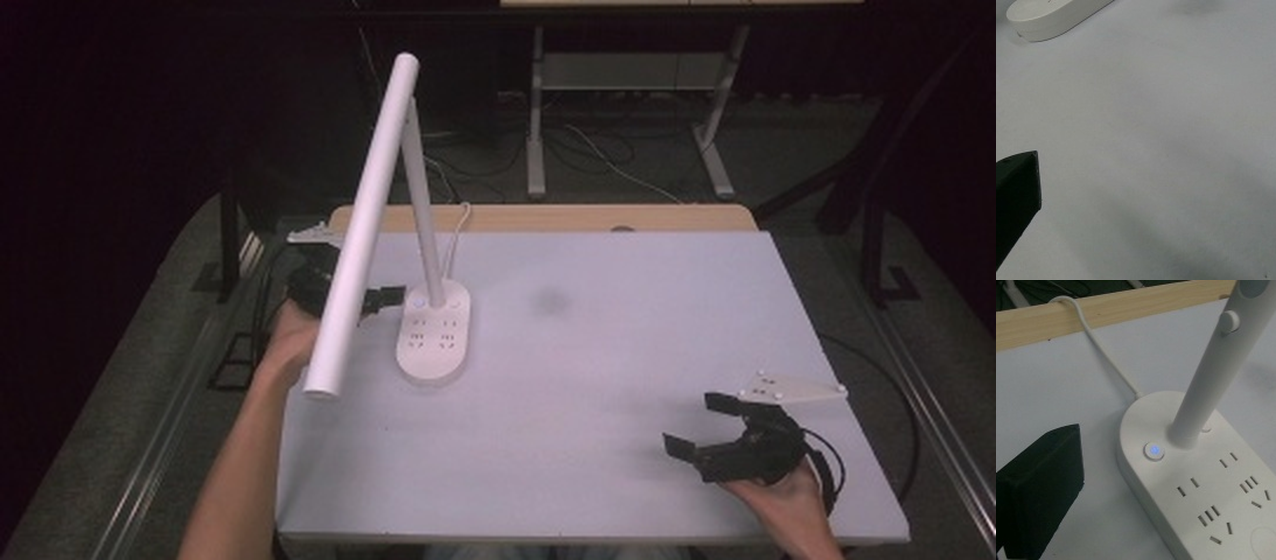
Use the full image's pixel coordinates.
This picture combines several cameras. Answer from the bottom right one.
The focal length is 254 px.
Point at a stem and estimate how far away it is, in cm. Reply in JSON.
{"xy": [1214, 368], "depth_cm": 13.7}
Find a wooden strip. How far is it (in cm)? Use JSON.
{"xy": [1034, 320], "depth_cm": 32.1}
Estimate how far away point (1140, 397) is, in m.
0.239
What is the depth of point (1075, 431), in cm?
8.8
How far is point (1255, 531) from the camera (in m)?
0.177
